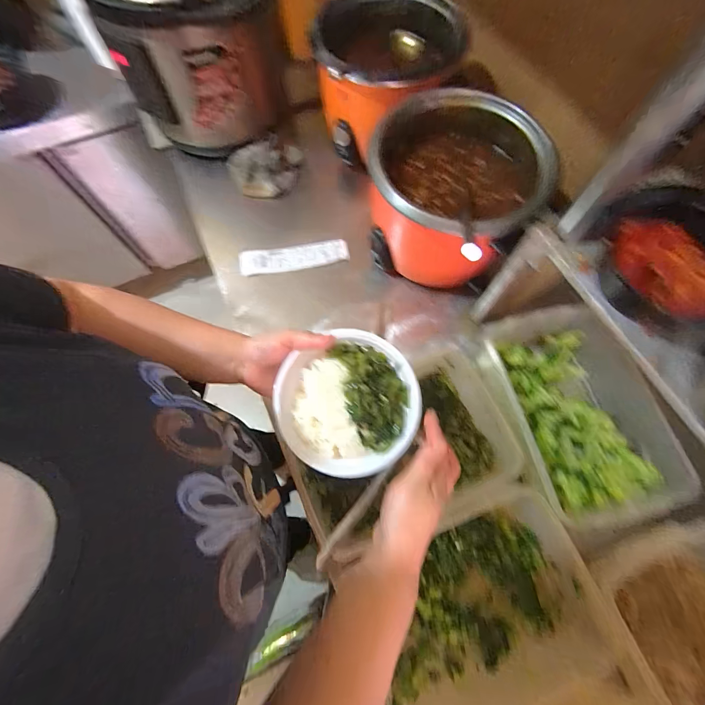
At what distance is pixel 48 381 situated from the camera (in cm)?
20.5

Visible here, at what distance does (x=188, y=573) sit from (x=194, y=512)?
0.124 feet

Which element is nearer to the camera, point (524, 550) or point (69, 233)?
point (524, 550)

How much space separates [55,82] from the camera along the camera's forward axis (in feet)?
2.69

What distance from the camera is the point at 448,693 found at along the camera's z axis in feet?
1.44

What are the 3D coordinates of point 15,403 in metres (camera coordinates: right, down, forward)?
(-0.187, 0.028, 0.188)

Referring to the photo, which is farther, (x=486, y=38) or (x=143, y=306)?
(x=486, y=38)

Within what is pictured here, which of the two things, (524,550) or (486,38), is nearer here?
(524,550)

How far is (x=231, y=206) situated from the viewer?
2.806 feet

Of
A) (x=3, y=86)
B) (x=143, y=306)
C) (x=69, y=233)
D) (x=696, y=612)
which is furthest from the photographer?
(x=69, y=233)

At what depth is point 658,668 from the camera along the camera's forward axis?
431 millimetres

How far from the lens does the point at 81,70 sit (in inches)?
32.01

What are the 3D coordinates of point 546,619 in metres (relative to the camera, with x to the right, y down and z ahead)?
(0.265, 0.366, 0.462)

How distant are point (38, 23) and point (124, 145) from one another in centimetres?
37.4

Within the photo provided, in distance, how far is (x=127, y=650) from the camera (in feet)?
0.56

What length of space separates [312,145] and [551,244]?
22.77 inches

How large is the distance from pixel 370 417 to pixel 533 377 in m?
0.38

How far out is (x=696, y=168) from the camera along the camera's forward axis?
0.48m

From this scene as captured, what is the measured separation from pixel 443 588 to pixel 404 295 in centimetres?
50.5

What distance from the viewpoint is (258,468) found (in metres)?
0.40

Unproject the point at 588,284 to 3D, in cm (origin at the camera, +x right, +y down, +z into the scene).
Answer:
(28.0, -8.0, 40.0)

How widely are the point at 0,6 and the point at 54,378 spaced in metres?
1.31

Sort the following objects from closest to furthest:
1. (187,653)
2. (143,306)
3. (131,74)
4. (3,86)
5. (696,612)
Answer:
1. (187,653)
2. (143,306)
3. (696,612)
4. (131,74)
5. (3,86)
